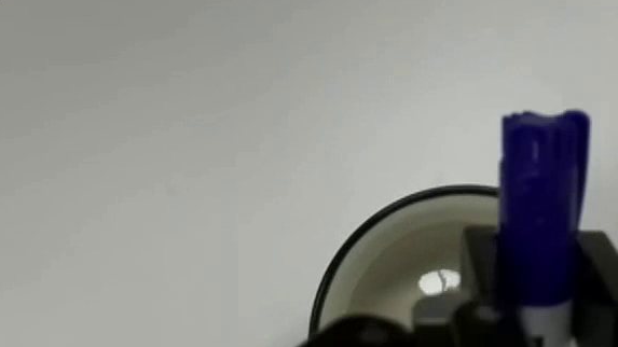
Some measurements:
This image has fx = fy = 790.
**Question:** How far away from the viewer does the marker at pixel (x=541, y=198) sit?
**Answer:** 15 cm.

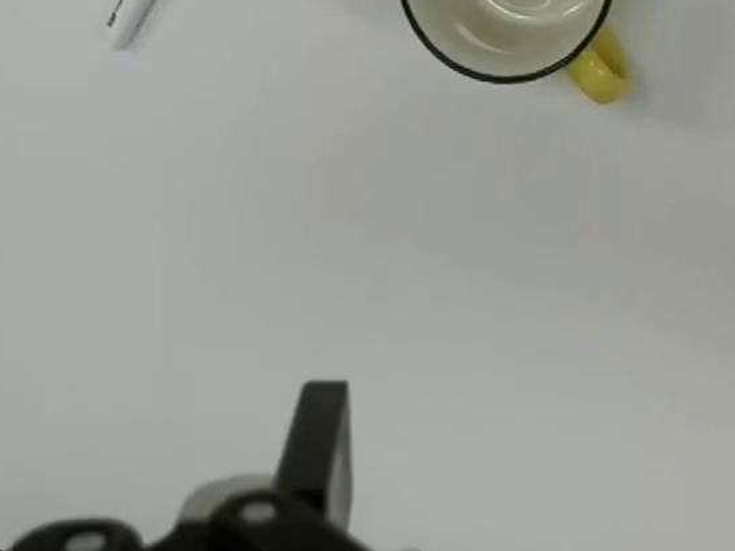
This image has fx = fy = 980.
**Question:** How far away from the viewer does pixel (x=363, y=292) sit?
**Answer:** 61 cm.

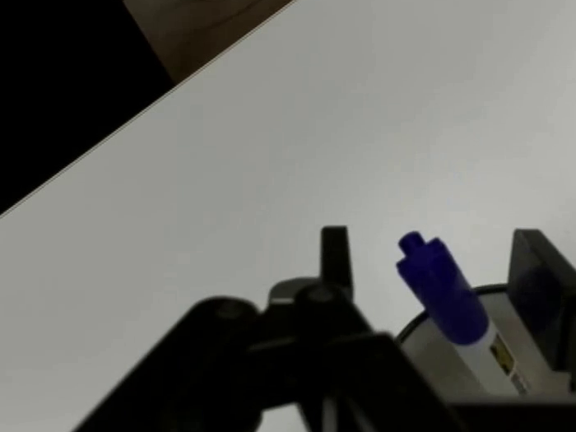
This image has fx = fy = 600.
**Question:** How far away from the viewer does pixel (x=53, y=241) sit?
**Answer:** 32 cm.

